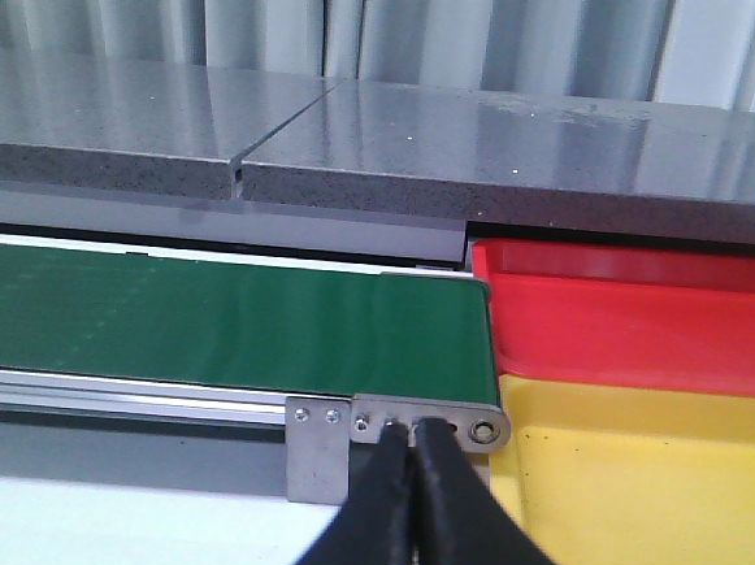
Prompt: how far forward along the approach axis is the yellow tray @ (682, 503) relative to the finger tips
Response: approx. 202mm

Prompt: Up or down, going by the wrist camera, to point the end effector at the yellow tray?
Response: down

Prompt: Sideways distance, fingertips to the yellow tray?
Response: right 148mm

